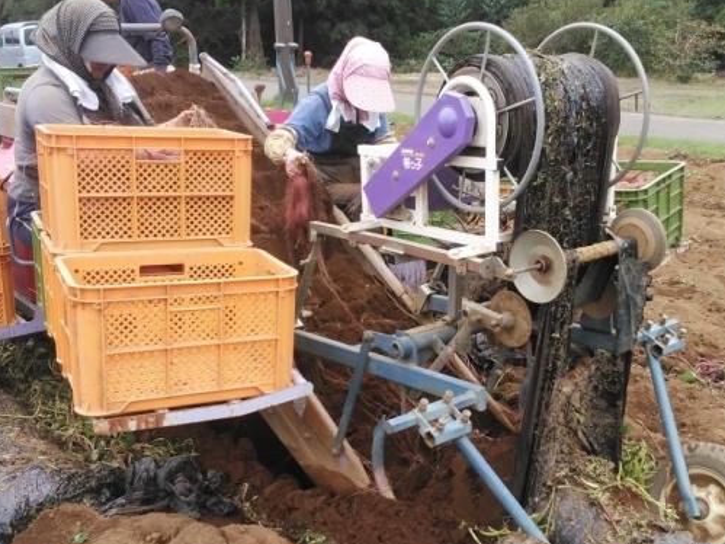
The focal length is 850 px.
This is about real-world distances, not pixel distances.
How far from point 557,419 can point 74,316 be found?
6.22 feet

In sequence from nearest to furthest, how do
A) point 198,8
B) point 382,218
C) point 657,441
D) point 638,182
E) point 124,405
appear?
point 124,405
point 382,218
point 657,441
point 638,182
point 198,8

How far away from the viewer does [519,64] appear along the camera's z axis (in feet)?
10.6

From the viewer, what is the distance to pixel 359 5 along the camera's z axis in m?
35.0

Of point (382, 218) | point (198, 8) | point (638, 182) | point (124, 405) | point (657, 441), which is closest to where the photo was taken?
point (124, 405)

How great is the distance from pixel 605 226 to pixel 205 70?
3950 mm

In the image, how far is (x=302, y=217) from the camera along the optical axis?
14.3 ft

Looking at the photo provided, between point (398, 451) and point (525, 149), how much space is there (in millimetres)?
1632

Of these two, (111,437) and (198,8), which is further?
(198,8)

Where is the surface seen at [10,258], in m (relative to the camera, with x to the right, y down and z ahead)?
(-1.84, -0.07, 4.50)

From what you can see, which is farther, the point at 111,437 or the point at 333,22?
the point at 333,22

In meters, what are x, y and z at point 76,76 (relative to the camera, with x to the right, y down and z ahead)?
(-1.49, -1.02, 4.46)

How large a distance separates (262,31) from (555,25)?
1264 cm

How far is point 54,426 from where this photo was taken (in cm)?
438

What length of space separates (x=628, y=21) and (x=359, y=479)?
2933cm

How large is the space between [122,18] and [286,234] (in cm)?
338

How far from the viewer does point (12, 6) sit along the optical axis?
39.7 meters

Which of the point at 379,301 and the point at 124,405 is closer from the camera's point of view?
the point at 124,405

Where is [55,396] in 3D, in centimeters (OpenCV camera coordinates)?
(-170, 69, 477)

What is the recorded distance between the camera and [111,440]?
4243 millimetres

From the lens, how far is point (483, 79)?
3.26 metres

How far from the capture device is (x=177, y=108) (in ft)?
20.0

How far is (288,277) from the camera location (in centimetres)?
319
